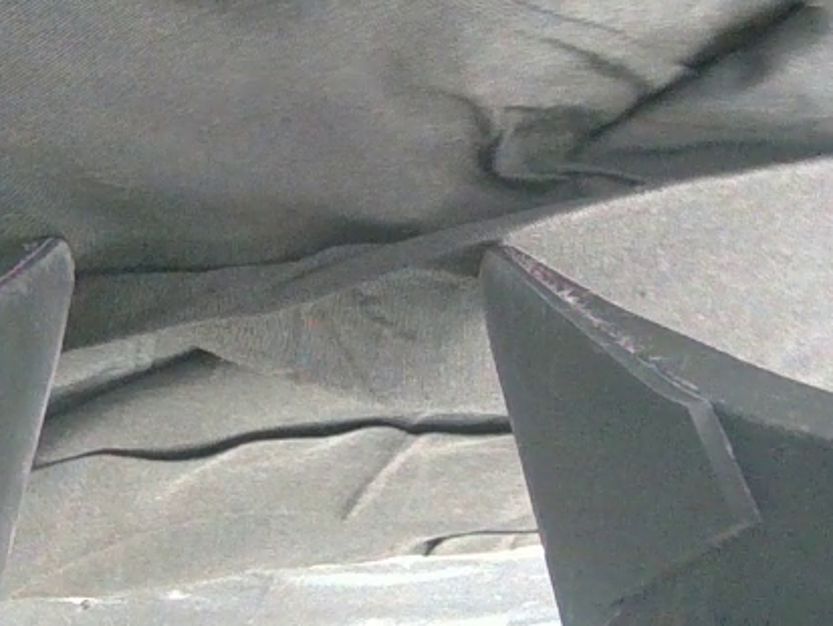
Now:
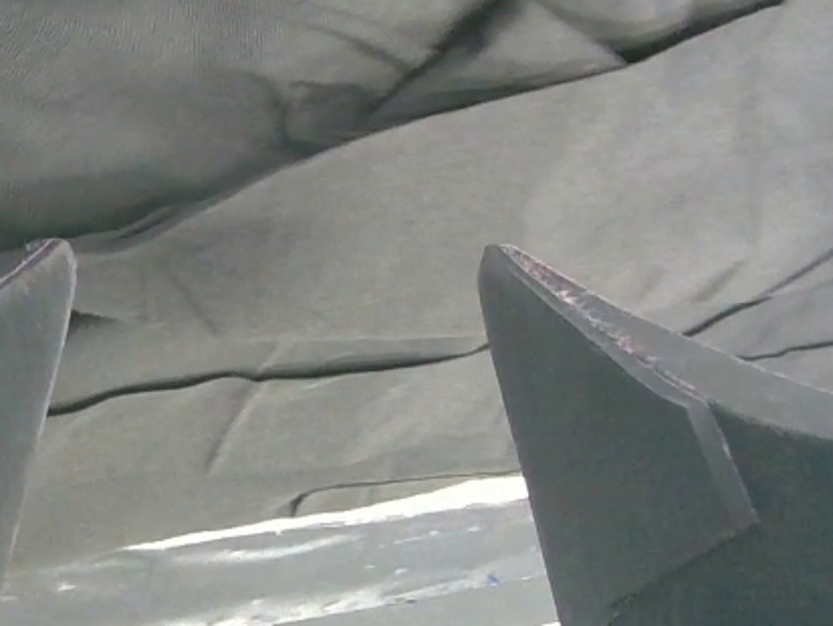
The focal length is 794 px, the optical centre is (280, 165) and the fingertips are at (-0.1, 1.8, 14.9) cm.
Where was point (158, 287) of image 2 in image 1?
[315, 340]
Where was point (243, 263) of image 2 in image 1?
[422, 322]
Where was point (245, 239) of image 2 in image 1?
[427, 295]
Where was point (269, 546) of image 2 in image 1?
[392, 573]
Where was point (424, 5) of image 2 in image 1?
[683, 9]
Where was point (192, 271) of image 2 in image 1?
[358, 326]
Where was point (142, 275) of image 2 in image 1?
[297, 325]
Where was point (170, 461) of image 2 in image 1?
[304, 503]
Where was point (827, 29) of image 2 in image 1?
out of view
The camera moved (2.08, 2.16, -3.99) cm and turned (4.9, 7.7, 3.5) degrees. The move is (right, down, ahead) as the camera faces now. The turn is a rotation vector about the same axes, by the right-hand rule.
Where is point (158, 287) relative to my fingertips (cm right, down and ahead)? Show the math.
Same point in image 1: (315, 340)
Lens distortion: small
Without the rotation = (315, 340) rotated by (-4.9, -7.7, -3.5) degrees = (221, 414)
Shift in y = 414 - 287 = 127 px
Pixels from centre = 414 - 165 = 249 px
Depth = (focal length * move down - pixels from centre * move ahead) / shift = (794 * 2.16 - 249 * (-3.99)) / 127 = (1715.04 - (-993.51)) / 127 = 2708.55 / 127 = 21.3 cm
Right of the camera = (x - centre x) * depth / focal length = (158 - 280) * 21.3 / 794 = -3.3 cm
Down from the camera = (y - centre y) * depth / focal length = (287 - 165) * 21.3 / 794 = 3.3 cm
From the fingertips = (right, down, depth) - fingertips = (-3.3, 3.3, 21.3) - (-0.1, 1.8, 14.9) = (-3.2, 1.5, 6.4) cm
If I closed now, would that point be between the fingertips? no
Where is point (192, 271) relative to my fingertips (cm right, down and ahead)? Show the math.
Same point in image 1: (358, 326)
Lens distortion: small
Without the rotation = (358, 326) rotated by (-4.9, -7.7, -3.5) degrees = (263, 395)
Shift in y = 395 - 271 = 124 px
Pixels from centre = 395 - 165 = 230 px
Depth = (focal length * move down - pixels from centre * move ahead) / shift = (794 * 2.16 - 230 * (-3.99)) / 124 = (1715.04 - (-917.7)) / 124 = 2632.74 / 124 = 21.2 cm
Right of the camera = (x - centre x) * depth / focal length = (192 - 280) * 21.2 / 794 = -2.3 cm
Down from the camera = (y - centre y) * depth / focal length = (271 - 165) * 21.2 / 794 = 2.8 cm
From the fingertips = (right, down, depth) - fingertips = (-2.3, 2.8, 21.2) - (-0.1, 1.8, 14.9) = (-2.2, 1.0, 6.3) cm
If I closed now, would that point be between the fingertips? no
